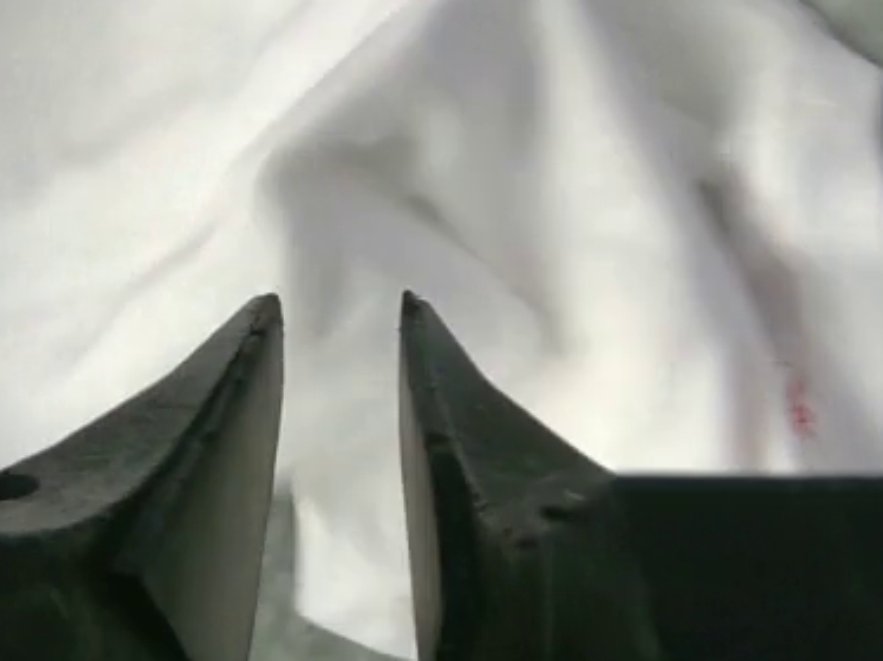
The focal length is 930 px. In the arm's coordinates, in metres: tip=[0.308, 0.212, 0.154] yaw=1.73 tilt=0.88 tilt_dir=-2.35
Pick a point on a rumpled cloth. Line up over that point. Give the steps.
Rumpled cloth: pixel (308, 24)
Going straight down, the gripper lands at: (606, 205)
Gap right in the picture ≈ -0.091 m
Gap up in the picture ≈ 0.045 m
Picture right, in the arm's axes = (cos(yaw), sin(yaw)) = (cos(1.73), sin(1.73)) = (-0.159, 0.987)
Picture up, in the arm's axes = (-sin(yaw), cos(yaw)) = (-0.987, -0.159)
Move = gap right * picture right + gap up * picture up = -0.091 * (-0.159, 0.987) + 0.045 * (-0.987, -0.159) = (-0.030, -0.097) m
Goal = tip + move = (0.308, 0.212) + (-0.030, -0.097) = (0.278, 0.115) m
Length of the move = sqrt((-0.030)^2 + (-0.097)^2) = 0.102 m
Lined up already (within 0.02 m)? 0.102 >= 0.02, so no
